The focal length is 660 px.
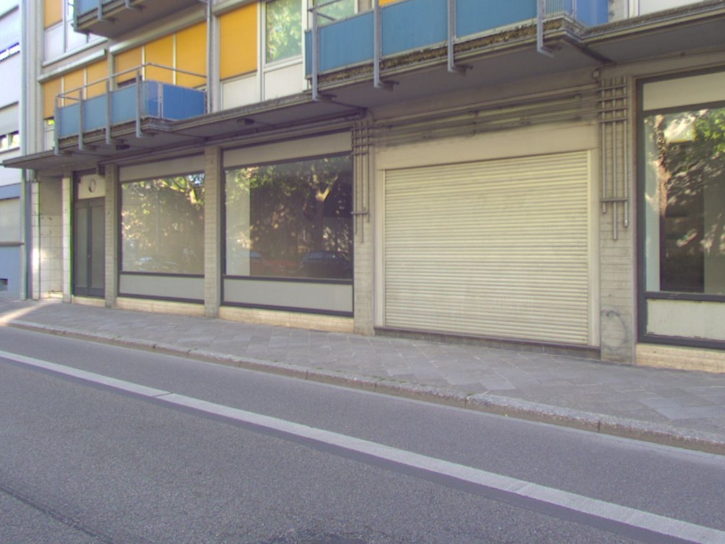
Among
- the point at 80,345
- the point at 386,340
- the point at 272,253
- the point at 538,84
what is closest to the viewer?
the point at 538,84

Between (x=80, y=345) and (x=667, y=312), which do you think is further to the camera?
(x=80, y=345)

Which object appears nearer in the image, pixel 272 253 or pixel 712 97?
pixel 712 97

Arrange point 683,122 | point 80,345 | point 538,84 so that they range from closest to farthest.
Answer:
point 683,122, point 538,84, point 80,345

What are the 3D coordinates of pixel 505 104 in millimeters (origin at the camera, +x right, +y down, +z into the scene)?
(1940, -2217, 8867)

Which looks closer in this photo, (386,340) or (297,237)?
(386,340)

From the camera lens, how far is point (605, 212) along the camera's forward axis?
8.08 metres

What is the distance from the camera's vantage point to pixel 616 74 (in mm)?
7931

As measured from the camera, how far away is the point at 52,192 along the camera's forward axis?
18325 millimetres

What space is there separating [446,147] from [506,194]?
3.94 feet

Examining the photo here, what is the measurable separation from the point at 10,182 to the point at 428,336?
603 inches

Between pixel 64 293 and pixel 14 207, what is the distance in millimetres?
4215

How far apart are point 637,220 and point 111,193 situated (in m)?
12.1

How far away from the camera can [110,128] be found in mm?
12871

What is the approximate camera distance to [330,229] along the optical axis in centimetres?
2138

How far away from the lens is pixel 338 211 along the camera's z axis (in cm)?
2169

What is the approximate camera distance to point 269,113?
10.6 metres

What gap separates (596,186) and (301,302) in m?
5.45

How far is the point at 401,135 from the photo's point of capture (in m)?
10.1

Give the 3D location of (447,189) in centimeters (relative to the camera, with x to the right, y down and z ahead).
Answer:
(124, -117, 963)

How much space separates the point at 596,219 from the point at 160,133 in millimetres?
8083

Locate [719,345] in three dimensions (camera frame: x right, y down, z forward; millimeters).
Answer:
(3944, 783, 7438)

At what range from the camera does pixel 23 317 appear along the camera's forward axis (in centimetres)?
1490
